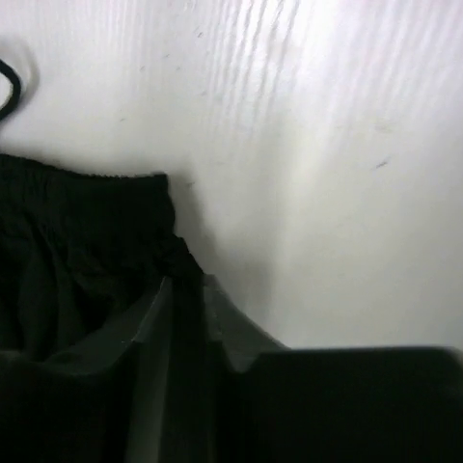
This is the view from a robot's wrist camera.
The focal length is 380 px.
In gripper-forward terms, how far away is the elastic waistband seen at (x=35, y=193) from the tips? -> roughly 5.8 centimetres
Check: the elastic waistband seen at (x=35, y=193) lies to the left of the end effector? -> yes
